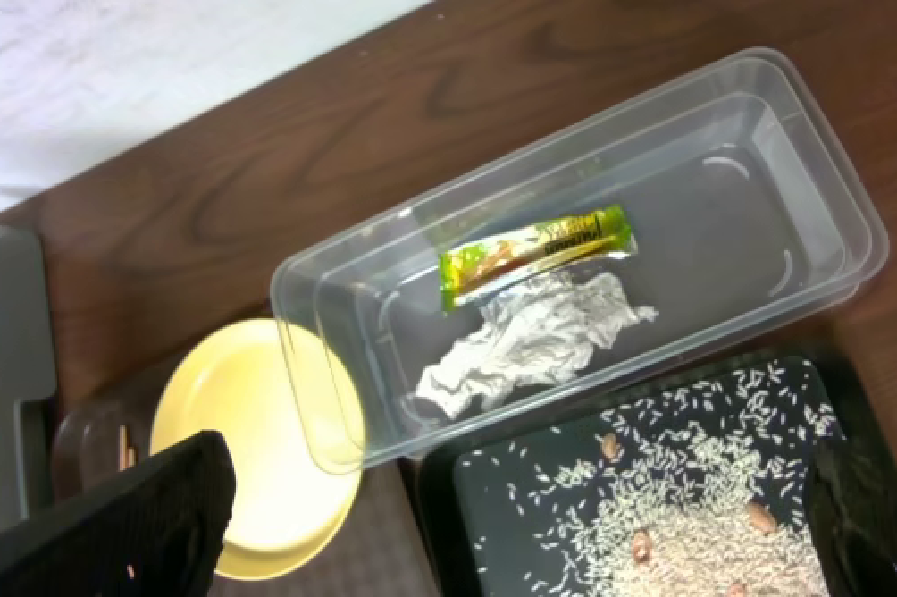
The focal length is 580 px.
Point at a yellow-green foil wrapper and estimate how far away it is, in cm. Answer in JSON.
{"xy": [499, 260], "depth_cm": 39.7}
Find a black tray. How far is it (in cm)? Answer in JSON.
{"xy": [815, 365], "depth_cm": 35.3}
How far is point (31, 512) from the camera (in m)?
0.462
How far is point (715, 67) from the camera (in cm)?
30.4
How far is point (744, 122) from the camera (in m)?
0.355
